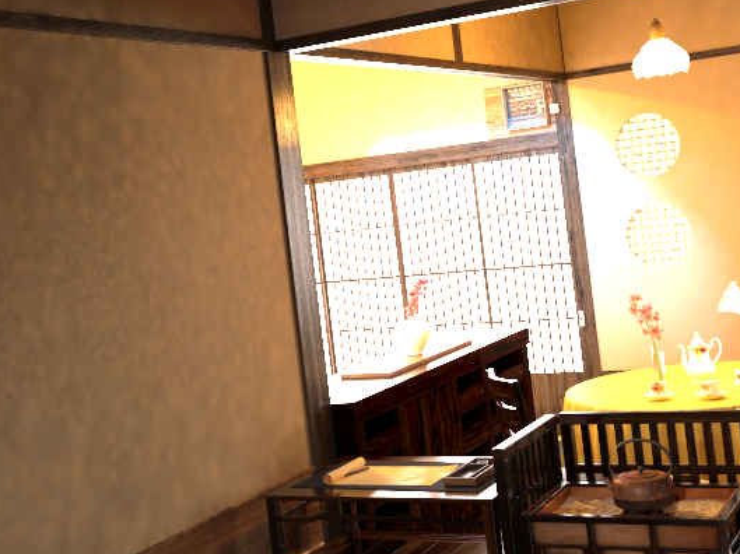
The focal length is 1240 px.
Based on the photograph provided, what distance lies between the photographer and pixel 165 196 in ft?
14.1

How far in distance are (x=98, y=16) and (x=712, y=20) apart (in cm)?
512

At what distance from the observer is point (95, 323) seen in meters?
3.92

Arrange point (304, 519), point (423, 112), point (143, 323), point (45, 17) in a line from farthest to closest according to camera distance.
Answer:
point (423, 112) > point (304, 519) > point (143, 323) > point (45, 17)

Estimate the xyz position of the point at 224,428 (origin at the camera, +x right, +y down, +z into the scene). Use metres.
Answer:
(-0.53, 0.55, 4.53)

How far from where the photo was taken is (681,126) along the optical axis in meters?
8.18

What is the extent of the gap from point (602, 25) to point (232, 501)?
4.99m

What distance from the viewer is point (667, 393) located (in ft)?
19.8

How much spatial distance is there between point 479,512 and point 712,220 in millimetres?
2943

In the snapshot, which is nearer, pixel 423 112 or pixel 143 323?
pixel 143 323

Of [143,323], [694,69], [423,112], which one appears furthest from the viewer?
[423,112]

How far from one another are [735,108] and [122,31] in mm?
5044

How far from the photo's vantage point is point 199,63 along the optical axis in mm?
4544

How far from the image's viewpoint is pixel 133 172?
163 inches

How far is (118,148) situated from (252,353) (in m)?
1.04

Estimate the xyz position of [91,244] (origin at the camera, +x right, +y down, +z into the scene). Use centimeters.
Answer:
(-89, -10, 393)

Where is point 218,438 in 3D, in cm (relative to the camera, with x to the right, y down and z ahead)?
(-55, 58, 449)

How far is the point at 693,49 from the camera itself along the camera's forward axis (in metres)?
8.09

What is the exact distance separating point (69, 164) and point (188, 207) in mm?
646

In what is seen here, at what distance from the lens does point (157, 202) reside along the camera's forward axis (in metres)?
4.26

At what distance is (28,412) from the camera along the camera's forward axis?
11.9 feet

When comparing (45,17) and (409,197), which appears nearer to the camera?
(45,17)

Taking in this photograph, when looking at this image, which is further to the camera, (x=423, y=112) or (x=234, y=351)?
(x=423, y=112)
